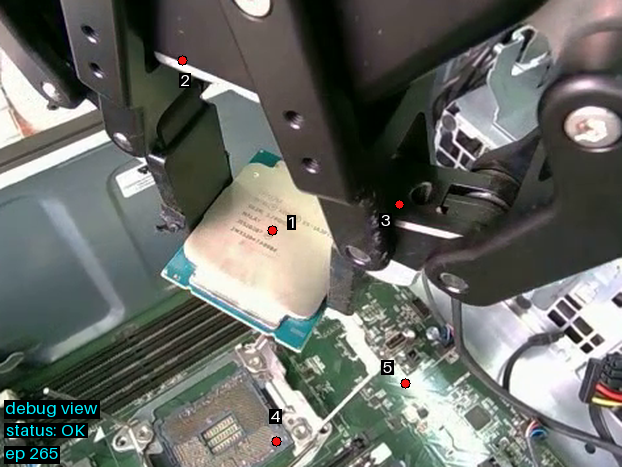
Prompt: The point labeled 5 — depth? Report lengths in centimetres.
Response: Looks like 30.4 cm.

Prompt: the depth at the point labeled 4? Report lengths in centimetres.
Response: 28.0 cm, roughly.

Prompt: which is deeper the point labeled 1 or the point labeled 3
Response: My answer is the point labeled 1.

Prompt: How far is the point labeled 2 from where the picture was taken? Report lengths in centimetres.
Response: It's roughly 8.9 cm from the lens.

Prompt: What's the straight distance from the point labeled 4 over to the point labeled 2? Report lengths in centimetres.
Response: Straight line: 23.8 cm.

